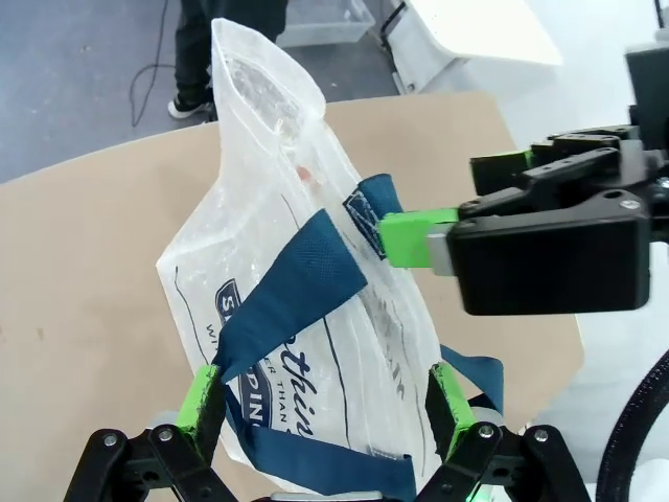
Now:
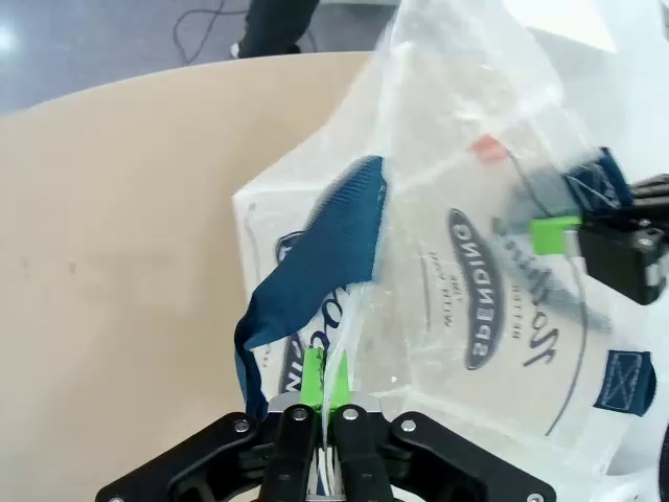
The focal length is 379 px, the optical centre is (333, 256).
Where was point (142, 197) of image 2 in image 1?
[96, 267]
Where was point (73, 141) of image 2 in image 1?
[34, 219]
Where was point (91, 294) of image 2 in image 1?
[60, 356]
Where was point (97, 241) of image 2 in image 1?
[61, 308]
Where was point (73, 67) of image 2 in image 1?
[41, 129]
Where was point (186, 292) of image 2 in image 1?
[141, 350]
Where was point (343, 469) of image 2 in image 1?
on the gripper
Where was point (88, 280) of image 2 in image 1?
[56, 344]
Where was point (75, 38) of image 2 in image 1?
[41, 100]
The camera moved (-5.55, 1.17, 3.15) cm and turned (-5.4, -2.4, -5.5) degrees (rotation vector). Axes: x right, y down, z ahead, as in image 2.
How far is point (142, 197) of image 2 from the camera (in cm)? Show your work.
In image 1: (96, 267)
Lens distortion: too large to triangulate
Depth ≈ 34.3 cm
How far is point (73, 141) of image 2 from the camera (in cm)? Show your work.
In image 1: (34, 219)
Lens distortion: too large to triangulate
Depth ≈ 31.9 cm
